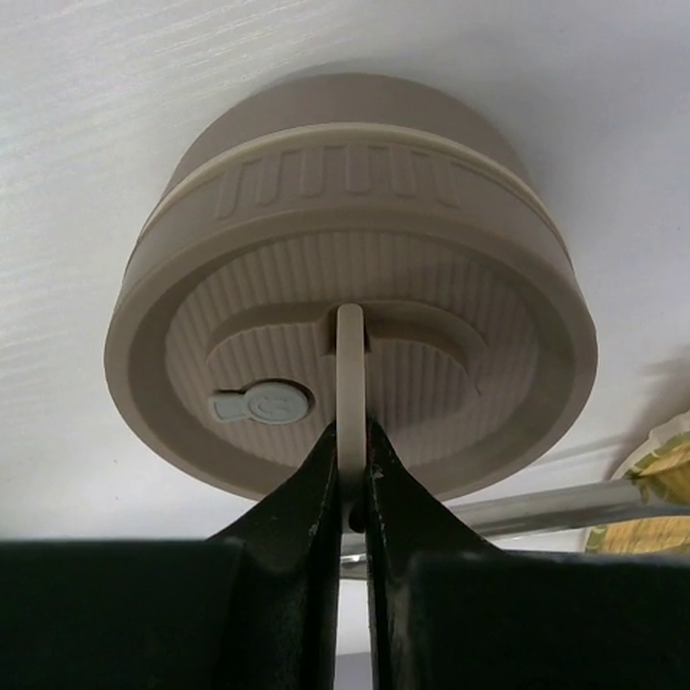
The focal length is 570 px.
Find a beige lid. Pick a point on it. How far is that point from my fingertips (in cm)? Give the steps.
Where the fingertips would meet: pixel (352, 426), depth ≈ 14.9 cm
Beige lid: pixel (335, 190), depth ≈ 9.8 cm
Forward = object depth - fingertip depth = 9.8 - 14.9 = -5.1 cm
Right of the fingertips ≈ -0.2 cm
Down from the fingertips ≈ -4.8 cm
Straight-line distance = sqrt(forward^2 + right^2 + down^2) = sqrt((-5.1)^2 + (-0.2)^2 + (-4.8)^2) = 7.0 cm
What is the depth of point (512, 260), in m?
0.107
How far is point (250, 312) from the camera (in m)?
0.119
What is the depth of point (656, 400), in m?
0.236
